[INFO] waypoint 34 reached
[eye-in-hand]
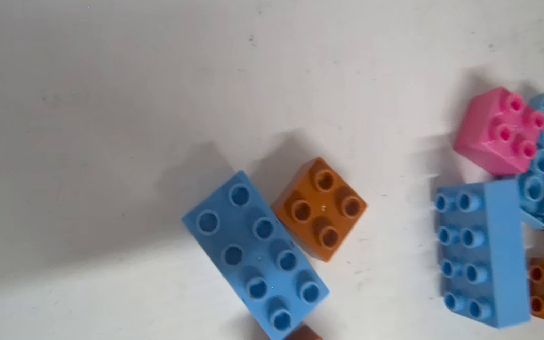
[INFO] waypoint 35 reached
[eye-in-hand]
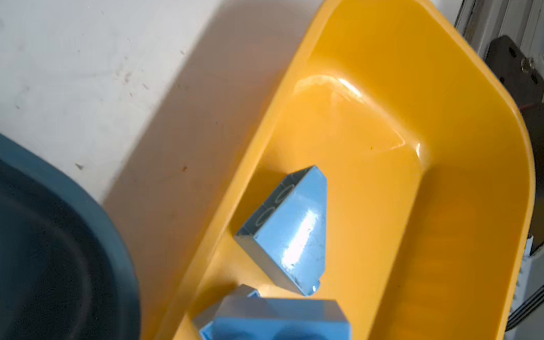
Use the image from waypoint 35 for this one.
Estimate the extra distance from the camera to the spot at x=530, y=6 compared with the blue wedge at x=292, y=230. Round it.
~7 in
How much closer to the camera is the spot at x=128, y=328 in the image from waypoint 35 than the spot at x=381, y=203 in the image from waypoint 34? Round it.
3 in
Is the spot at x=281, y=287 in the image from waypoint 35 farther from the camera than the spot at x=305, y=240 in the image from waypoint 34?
yep
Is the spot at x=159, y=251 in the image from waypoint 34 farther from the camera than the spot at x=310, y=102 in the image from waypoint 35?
nope
